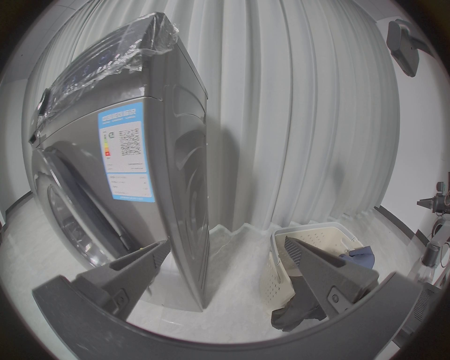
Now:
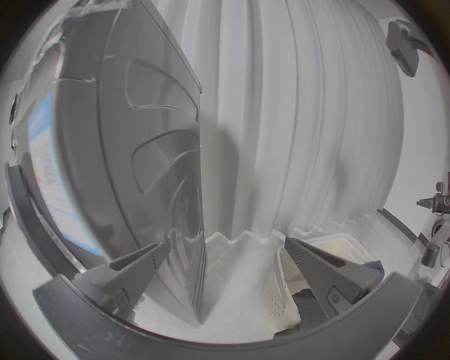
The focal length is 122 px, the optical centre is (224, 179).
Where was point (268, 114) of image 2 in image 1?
[265, 116]
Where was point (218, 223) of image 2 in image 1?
[220, 216]
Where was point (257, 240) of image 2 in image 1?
[256, 232]
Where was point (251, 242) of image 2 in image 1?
[250, 233]
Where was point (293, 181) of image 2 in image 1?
[289, 177]
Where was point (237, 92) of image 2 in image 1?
[237, 97]
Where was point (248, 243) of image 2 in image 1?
[248, 234]
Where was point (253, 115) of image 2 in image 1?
[252, 117]
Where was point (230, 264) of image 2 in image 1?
[231, 253]
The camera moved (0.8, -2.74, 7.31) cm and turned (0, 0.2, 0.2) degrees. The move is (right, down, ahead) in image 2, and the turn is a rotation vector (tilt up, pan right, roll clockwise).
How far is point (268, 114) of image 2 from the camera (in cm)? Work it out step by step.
Match in image 1: (265, 116)
Lens distortion: too large to triangulate
Depth ≈ 54.8 cm
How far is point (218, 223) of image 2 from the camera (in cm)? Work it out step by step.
Match in image 1: (220, 216)
Lens distortion: small
Corrected for the turn = (220, 216) rotated by (0, -0.2, -0.2) degrees = (220, 216)
Disparity in y = 216 − 223 = -7 px, too small to triangulate
Depth ≈ 78.7 cm
